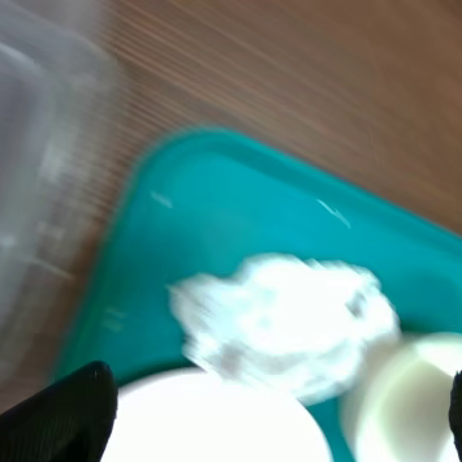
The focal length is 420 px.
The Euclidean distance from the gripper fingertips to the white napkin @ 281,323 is seventeen centimetres.
